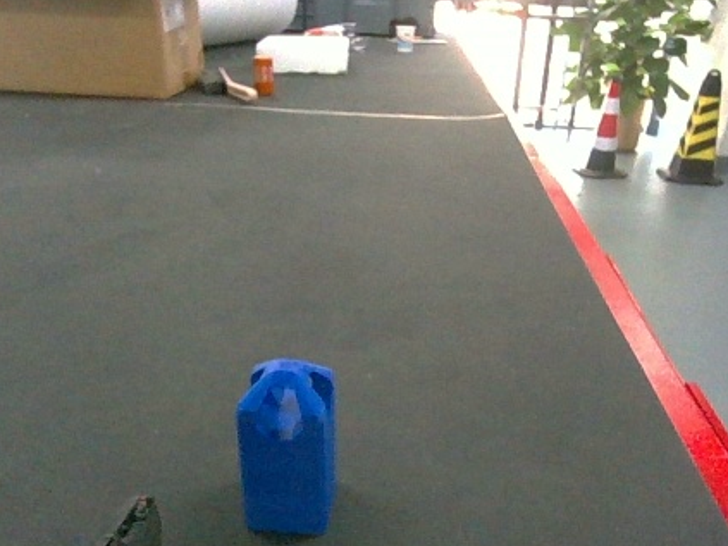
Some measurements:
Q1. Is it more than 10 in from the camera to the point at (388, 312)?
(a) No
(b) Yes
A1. b

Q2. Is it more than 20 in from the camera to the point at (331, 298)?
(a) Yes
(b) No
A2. a

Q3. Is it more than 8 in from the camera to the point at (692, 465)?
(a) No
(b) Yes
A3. b

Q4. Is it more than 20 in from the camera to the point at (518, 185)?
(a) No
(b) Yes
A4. b

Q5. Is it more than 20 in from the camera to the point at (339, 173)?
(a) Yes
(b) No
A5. a

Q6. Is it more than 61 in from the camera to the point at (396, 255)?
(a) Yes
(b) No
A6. b

